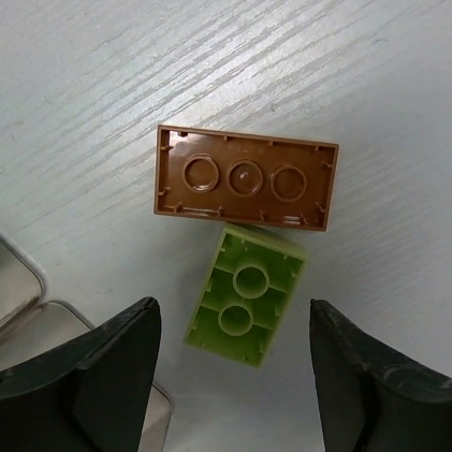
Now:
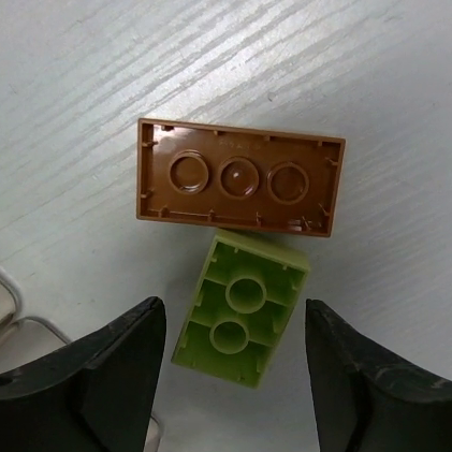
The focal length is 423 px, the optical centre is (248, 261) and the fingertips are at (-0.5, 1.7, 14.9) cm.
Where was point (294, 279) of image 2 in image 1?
[294, 268]
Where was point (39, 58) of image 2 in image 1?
[70, 73]
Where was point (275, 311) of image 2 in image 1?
[276, 297]
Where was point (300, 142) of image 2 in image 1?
[299, 147]
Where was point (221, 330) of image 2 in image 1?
[228, 313]
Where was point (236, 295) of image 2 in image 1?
[242, 282]
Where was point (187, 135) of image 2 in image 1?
[199, 140]
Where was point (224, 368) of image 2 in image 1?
[231, 349]
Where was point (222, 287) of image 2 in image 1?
[230, 274]
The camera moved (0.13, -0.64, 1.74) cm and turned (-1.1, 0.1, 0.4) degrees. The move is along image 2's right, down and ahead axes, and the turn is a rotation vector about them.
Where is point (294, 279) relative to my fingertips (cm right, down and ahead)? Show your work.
In image 1: (294, 268)
Lens distortion: small
Corrected for the turn = (294, 268) rotated by (1.1, -0.1, -0.4) degrees = (293, 260)
Shift in y = 260 - 279 = -19 px
Pixels from centre = 260 - 261 = -1 px
Depth = (focal length × move down - pixels from centre × move ahead) / shift = (423 × (-0.64) - (-1) × 1.74) / (-19) = (-270.72 - (-1.74)) / (-19) = -268.98 / (-19) = 14.2 cm
Right of the camera = (x - centre x) × depth / focal length = (294 - 248) × 14.2 / 423 = 1.5 cm
Down from the camera = (y - centre y) × depth / focal length = (279 - 261) × 14.2 / 423 = 0.6 cm
Offset = (right, down, depth) - fingertips = (1.5, 0.6, 14.2) - (-0.5, 1.7, 14.9) = (2.0, -1.1, -0.7) cm
Between the fingers? maybe
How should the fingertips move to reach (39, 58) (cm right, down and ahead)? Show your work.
In image 1: (70, 73)
Lens distortion: small
Corrected for the turn = (70, 73) rotated by (1.1, -0.1, -0.4) degrees = (66, 64)
Shift in x = 66 - 39 = 27 px
Pixels from centre = 66 - 248 = -182 px
Depth = (focal length × move right - pixels from centre × move ahead) / shift = (423 × 0.13 - (-182) × 1.74) / 27 = (54.99 - (-316.68)) / 27 = 371.67 / 27 = 13.8 cm
Right of the camera = (x - centre x) × depth / focal length = (39 - 248) × 13.8 / 423 = -6.8 cm
Down from the camera = (y - centre y) × depth / focal length = (58 - 261) × 13.8 / 423 = -6.6 cm
Offset = (right, down, depth) - fingertips = (-6.8, -6.6, 13.8) - (-0.5, 1.7, 14.9) = (-6.3, -8.3, -1.1) cm
Between the fingers? no
